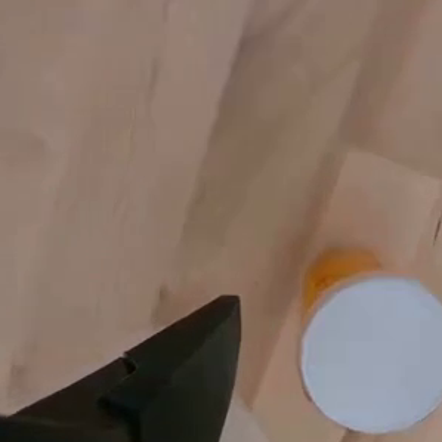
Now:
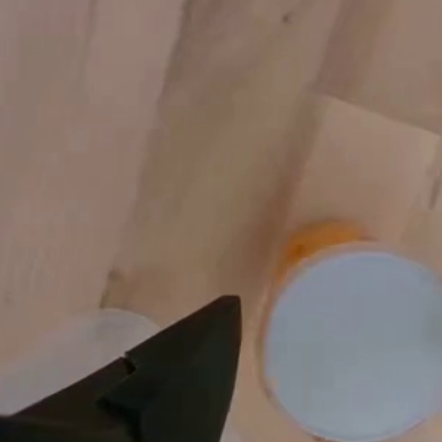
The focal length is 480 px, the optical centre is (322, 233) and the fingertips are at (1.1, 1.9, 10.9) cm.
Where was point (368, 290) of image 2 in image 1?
[383, 310]
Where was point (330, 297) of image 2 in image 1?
[354, 314]
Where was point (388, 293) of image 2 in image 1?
[399, 312]
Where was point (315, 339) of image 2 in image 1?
[342, 347]
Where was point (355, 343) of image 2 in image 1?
[374, 351]
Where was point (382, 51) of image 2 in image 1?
[393, 108]
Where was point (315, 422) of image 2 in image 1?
[341, 414]
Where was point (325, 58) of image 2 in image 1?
[346, 116]
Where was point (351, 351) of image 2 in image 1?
[371, 356]
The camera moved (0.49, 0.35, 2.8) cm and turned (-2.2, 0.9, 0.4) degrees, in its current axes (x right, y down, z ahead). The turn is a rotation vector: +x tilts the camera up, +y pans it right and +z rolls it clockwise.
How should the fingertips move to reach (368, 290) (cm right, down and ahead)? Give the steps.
Match in image 1: (383, 310)
Lens distortion: small
With the camera's turn undone = (383, 310) rotated by (2.2, -0.9, -0.4) degrees = (376, 291)
Disparity in x = 376 - 368 = 8 px, too small to triangulate
Depth by eye ≈ 10.1 cm
Right of the camera = (x - centre x) * depth / focal length = (368 - 322) * 10.1 / 480 = 1.0 cm
Down from the camera = (y - centre y) * depth / focal length = (290 - 233) * 10.1 / 480 = 1.2 cm
Offset = (right, down, depth) - fingertips = (1.0, 1.2, 10.1) - (1.1, 1.9, 10.9) = (-0.1, -0.7, -0.8) cm
Between the fingers? yes
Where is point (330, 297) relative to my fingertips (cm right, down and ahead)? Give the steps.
Match in image 1: (354, 314)
Lens distortion: small
With the camera's turn undone = (354, 314) rotated by (2.2, -0.9, -0.4) degrees = (347, 295)
Disparity in x = 347 - 330 = 17 px
Pixels from centre = 347 - 322 = 25 px
Depth = (focal length * move right - pixels from centre * move ahead) / disparity = (480 * 0.49 - 25 * 2.8) / 17 = (235.2 - 70) / 17 = 165.2 / 17 = 9.7 cm
Right of the camera = (x - centre x) * depth / focal length = (330 - 322) * 9.7 / 480 = 0.2 cm
Down from the camera = (y - centre y) * depth / focal length = (297 - 233) * 9.7 / 480 = 1.3 cm
Offset = (right, down, depth) - fingertips = (0.2, 1.3, 9.7) - (1.1, 1.9, 10.9) = (-0.9, -0.6, -1.2) cm
Between the fingers? yes
